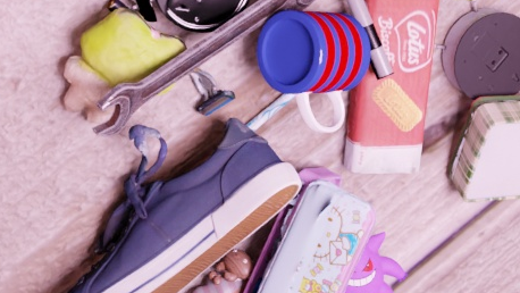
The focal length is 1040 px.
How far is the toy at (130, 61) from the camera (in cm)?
91.9
